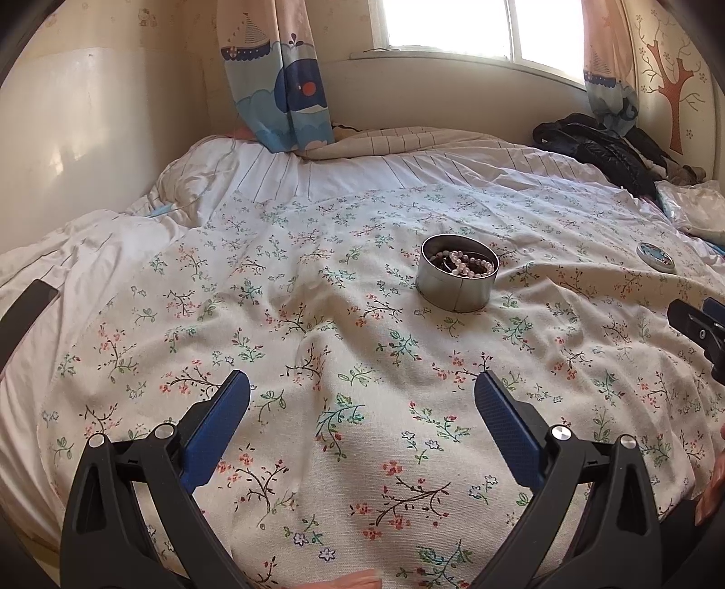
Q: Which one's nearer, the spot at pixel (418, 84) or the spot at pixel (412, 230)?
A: spot at pixel (412, 230)
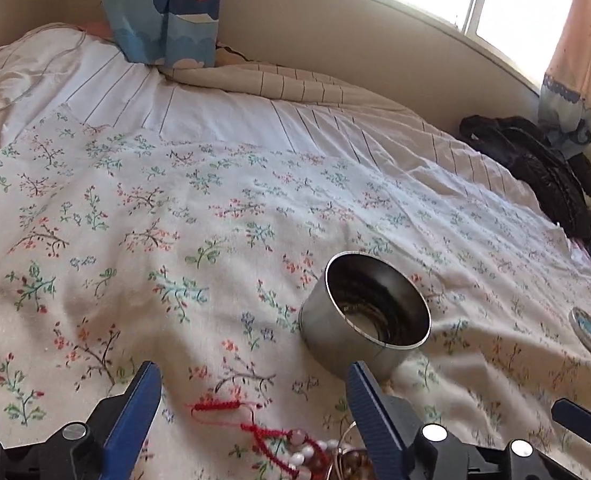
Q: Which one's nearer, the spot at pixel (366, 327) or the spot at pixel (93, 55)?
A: spot at pixel (366, 327)
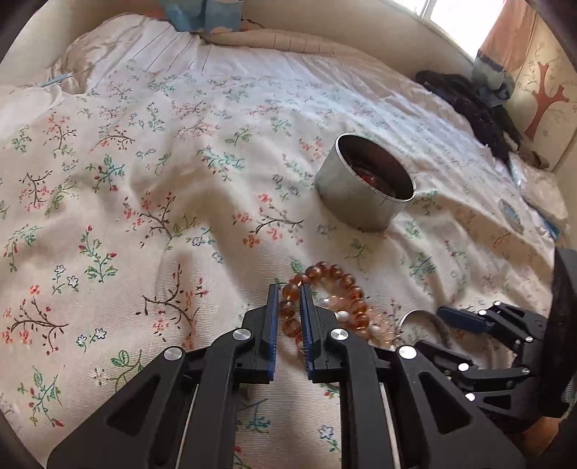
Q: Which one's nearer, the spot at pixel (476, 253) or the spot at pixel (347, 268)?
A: spot at pixel (347, 268)
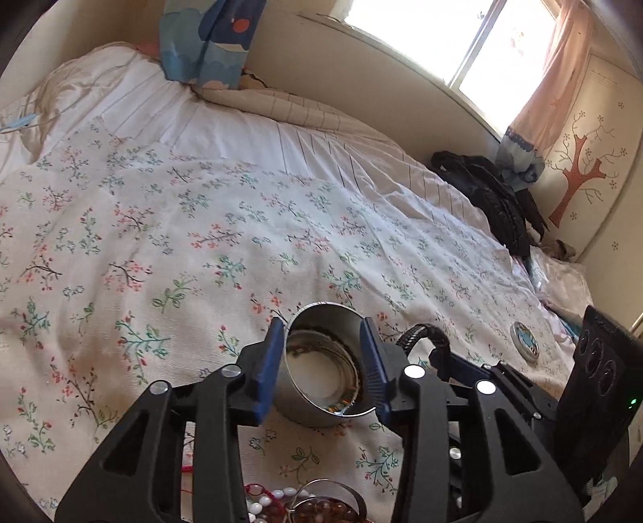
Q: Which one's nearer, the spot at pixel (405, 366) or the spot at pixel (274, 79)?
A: spot at pixel (405, 366)
